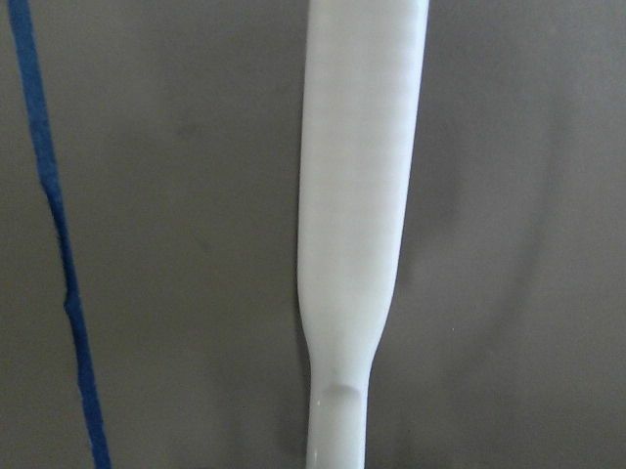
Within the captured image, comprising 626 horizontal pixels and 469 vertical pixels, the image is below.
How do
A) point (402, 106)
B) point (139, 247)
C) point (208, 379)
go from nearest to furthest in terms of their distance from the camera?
point (402, 106) → point (139, 247) → point (208, 379)

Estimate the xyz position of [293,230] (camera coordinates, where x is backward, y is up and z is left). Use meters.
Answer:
(-0.231, 0.002, 0.010)

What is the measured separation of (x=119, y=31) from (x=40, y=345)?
6.76 inches

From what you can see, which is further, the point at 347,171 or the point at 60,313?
the point at 60,313

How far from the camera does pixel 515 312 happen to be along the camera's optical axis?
0.243 m

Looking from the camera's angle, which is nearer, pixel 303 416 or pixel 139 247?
pixel 139 247

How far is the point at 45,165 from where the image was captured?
0.730 ft

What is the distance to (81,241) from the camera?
0.765 ft

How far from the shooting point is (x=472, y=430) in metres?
0.262

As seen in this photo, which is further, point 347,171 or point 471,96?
point 471,96

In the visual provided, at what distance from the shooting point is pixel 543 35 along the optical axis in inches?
8.08

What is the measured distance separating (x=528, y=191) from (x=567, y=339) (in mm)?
88

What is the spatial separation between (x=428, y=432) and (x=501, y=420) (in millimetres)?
42

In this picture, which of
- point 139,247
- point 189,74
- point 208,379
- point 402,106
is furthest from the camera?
point 208,379

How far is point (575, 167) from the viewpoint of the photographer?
222 mm

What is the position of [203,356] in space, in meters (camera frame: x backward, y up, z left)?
(-0.250, -0.068, 0.061)

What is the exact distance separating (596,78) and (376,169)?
0.121 metres

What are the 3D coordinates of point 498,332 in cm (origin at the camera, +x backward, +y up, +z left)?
(-24.6, -5.4, -10.0)

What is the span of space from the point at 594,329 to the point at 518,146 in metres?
0.112

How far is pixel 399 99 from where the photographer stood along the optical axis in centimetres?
17.7

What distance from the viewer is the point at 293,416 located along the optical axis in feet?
0.853

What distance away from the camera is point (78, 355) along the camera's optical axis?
0.822 feet

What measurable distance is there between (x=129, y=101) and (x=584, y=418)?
0.300m
